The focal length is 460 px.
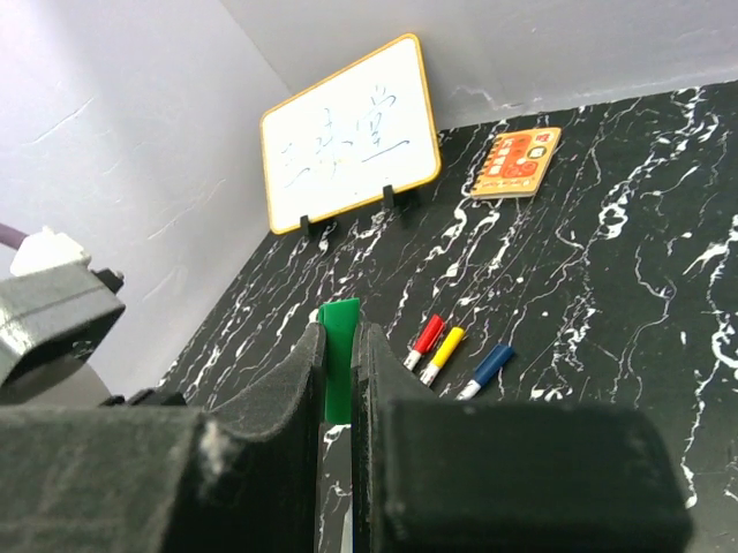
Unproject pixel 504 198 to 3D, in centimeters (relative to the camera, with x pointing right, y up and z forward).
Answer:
(15.1, 9.2, 50.8)

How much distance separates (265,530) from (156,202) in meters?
0.732

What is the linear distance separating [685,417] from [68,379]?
33.8 centimetres

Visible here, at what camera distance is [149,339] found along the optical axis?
71.1cm

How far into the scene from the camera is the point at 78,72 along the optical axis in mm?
614

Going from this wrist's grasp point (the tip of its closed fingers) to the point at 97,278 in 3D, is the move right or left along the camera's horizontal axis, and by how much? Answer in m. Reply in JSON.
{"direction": "left", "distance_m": 0.084}

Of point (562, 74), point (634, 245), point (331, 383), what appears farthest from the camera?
point (562, 74)

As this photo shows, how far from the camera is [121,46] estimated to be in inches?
25.38

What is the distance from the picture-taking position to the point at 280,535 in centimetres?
6.4

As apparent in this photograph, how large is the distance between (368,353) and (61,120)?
2.264 ft

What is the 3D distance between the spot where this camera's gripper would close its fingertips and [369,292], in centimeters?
39.3

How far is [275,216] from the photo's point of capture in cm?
71.7

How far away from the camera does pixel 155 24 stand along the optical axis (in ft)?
2.203

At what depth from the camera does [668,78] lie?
0.472 meters

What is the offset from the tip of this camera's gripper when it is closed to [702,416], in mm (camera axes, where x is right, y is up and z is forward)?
(216, -68, 131)

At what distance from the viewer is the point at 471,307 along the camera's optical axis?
440 millimetres

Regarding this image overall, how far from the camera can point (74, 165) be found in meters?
0.622

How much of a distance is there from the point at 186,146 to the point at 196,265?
0.191 m

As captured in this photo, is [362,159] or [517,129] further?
[362,159]

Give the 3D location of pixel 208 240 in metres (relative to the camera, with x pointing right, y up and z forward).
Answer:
(-0.271, 0.068, 0.759)

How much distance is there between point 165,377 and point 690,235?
0.690m

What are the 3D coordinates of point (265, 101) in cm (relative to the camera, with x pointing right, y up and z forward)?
(-18.5, 31.8, 80.3)

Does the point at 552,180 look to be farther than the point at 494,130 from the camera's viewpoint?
No

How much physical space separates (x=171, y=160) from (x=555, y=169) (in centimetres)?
56.1

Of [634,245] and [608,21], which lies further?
[608,21]

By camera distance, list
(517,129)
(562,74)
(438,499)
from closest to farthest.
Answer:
(438,499) → (562,74) → (517,129)

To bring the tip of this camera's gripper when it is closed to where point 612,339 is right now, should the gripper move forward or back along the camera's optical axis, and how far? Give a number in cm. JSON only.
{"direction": "forward", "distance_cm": 19.3}
